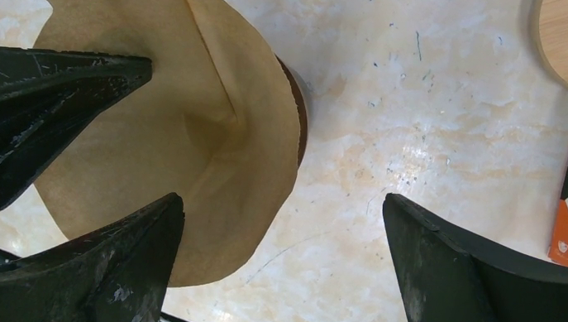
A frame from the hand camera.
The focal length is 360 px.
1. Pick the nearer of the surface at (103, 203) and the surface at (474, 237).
the surface at (474, 237)
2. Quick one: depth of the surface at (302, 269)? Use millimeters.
around 352 mm
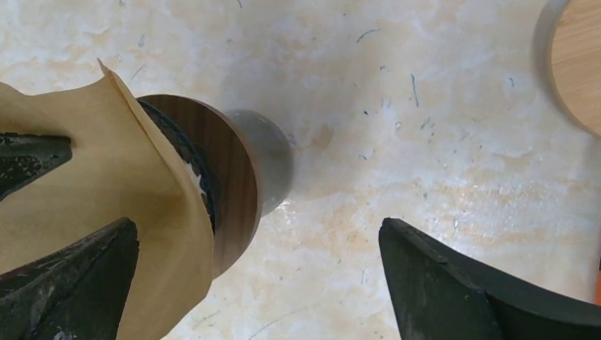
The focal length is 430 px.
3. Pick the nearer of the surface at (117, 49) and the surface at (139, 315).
the surface at (139, 315)
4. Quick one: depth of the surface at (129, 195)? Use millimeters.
around 170 mm
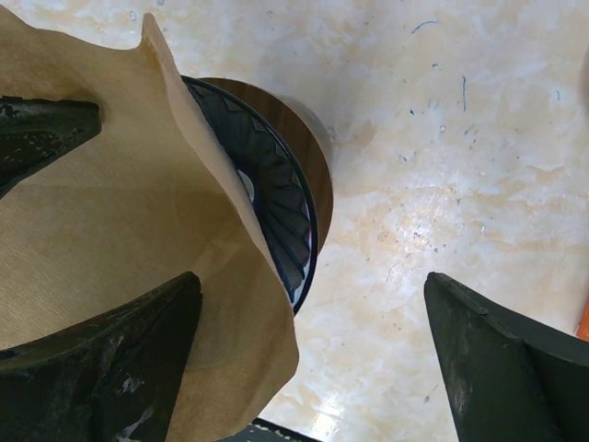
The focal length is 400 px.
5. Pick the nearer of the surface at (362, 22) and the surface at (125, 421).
the surface at (125, 421)
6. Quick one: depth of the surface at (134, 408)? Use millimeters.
around 97 mm
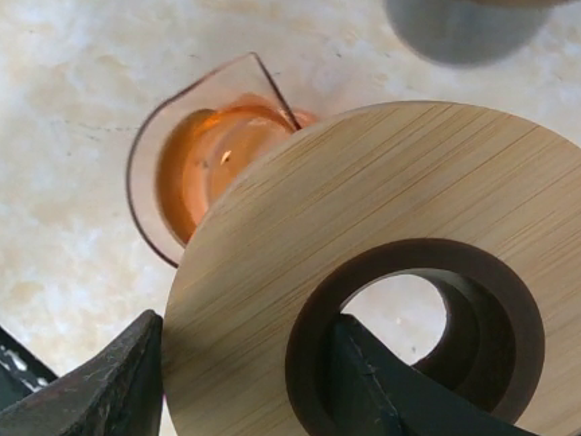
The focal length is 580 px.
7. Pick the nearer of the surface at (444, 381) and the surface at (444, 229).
the surface at (444, 229)
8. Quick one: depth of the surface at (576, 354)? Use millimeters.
around 136 mm
